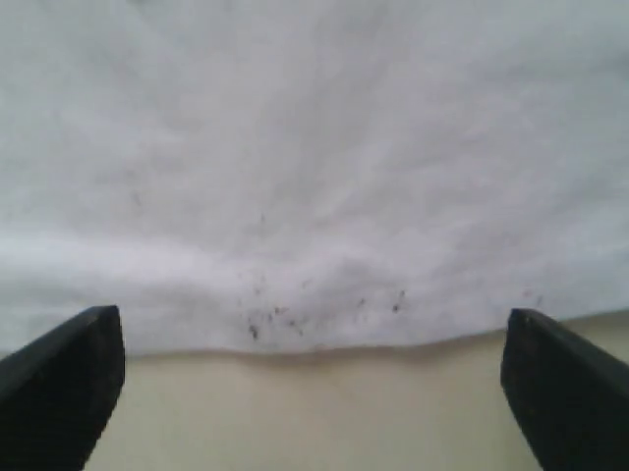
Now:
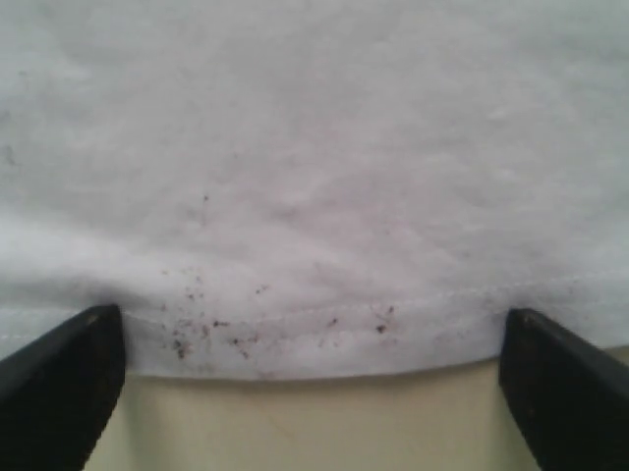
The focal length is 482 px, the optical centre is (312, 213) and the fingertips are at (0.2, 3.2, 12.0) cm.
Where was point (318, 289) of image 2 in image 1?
[348, 279]
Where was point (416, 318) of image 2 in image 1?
[423, 298]
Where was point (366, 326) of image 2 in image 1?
[385, 306]
